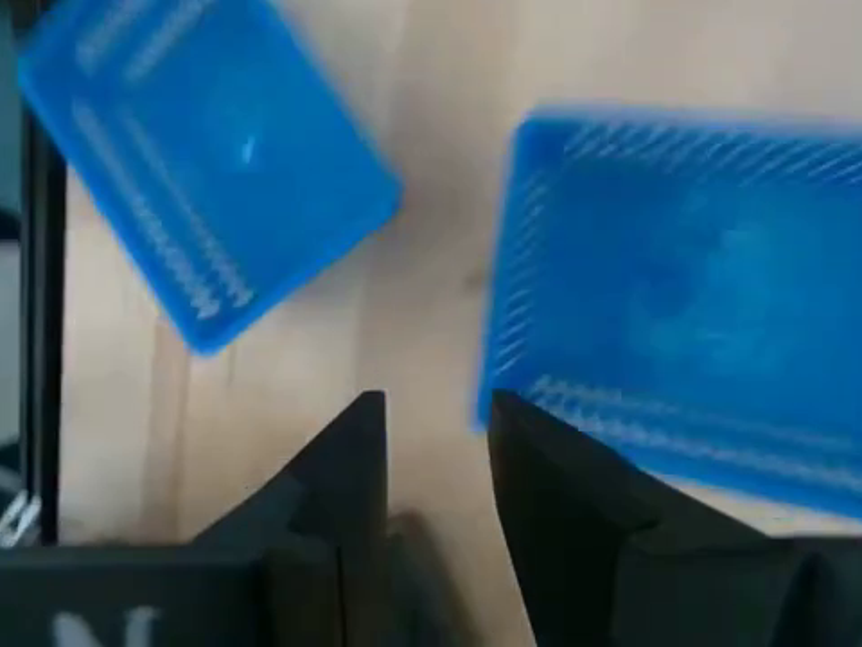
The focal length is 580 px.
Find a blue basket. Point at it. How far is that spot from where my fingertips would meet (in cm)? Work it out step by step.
Where the fingertips would meet: at (447, 424), depth ≈ 10.9 cm
Blue basket: at (230, 168), depth ≈ 29.2 cm
Ahead = object depth − fingertip depth = 29.2 − 10.9 = 18.3 cm
Right of the fingertips ≈ -9.1 cm
Down from the fingertips ≈ -9.7 cm
Distance = √(ahead² + right² + down²) = √(18.3² + (-9.1)² + (-9.7)²) = 22.6 cm
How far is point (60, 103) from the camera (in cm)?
25.2
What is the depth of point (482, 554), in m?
0.283
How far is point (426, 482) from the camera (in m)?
0.286
